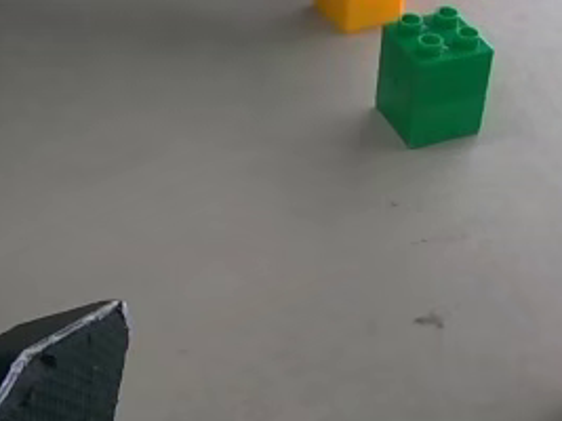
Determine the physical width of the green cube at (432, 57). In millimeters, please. About 40mm across.
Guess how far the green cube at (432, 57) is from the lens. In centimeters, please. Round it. It's roughly 29cm from the lens.
